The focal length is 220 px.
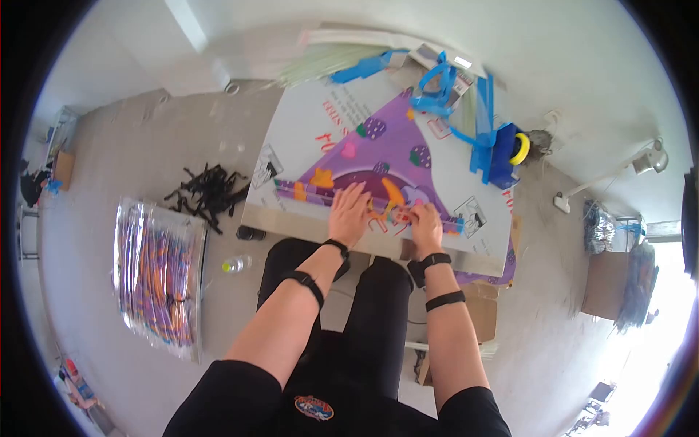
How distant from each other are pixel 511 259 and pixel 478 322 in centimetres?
36.8

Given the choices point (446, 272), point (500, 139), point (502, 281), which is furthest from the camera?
point (502, 281)

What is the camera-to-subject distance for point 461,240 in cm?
58.0

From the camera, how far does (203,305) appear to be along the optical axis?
85.1 cm

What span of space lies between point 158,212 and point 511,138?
1.437 metres

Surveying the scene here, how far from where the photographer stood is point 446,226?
1.899 ft

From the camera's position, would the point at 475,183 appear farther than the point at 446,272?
Yes

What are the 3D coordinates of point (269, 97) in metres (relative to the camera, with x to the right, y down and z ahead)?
(-0.483, -0.690, 1.017)

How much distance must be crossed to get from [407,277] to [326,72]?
62.8 cm

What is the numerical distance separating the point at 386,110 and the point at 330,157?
209 mm

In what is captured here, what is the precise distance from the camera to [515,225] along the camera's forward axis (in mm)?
941

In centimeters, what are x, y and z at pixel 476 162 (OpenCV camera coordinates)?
(36.4, -18.8, 59.9)

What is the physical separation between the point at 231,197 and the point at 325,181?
0.639 meters

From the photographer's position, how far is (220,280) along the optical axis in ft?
2.910

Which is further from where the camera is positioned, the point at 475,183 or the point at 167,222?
the point at 167,222

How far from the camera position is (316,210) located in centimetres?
53.8

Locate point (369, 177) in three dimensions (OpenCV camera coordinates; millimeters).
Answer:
(31, -119, 563)

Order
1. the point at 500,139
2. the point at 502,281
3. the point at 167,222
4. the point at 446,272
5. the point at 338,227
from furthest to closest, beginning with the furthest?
the point at 502,281
the point at 167,222
the point at 500,139
the point at 338,227
the point at 446,272

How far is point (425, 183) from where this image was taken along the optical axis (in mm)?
584

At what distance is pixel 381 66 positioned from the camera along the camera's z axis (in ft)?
1.925

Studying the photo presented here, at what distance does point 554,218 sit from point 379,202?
142.2cm

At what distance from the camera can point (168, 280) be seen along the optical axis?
72.1 cm

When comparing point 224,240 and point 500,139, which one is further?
point 224,240
